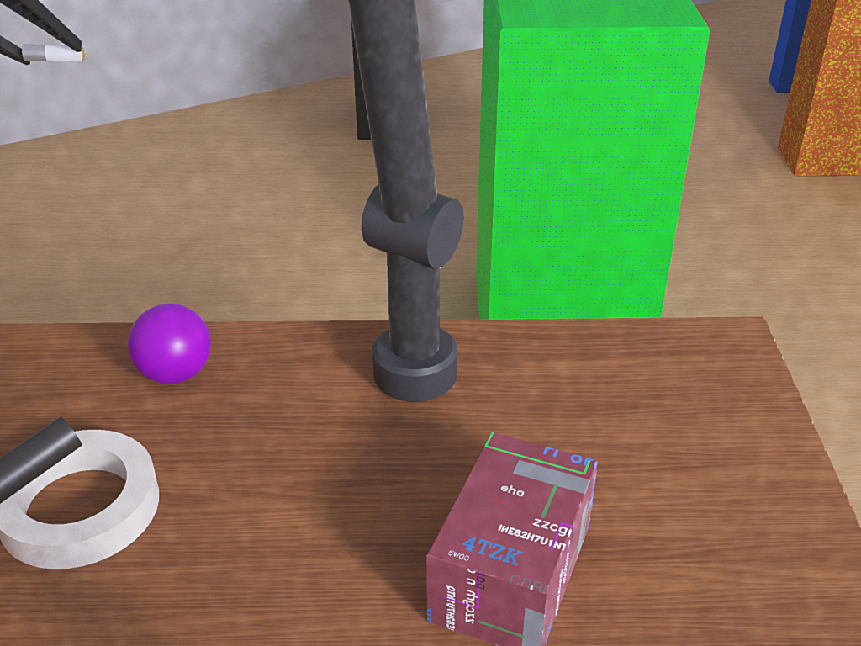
How far off is the spot at (536, 521) from whoever took this picture? I need it in cm.
The depth is 63.6 cm.

How far off is the box @ (510, 542) from whoever took this picture? I need it in cm.
The depth is 62.1 cm.

How far off is the battery @ (51, 53) from whoever took this picture? I need it in cm.
The depth is 87.3 cm.

How far off is the ball @ (169, 343) from whoever took this picture? I need it in cm.
The depth is 80.3 cm.

How far off is the spot at (275, 200) from whoever took this picture? I need it in cm.
The depth is 265.9 cm.

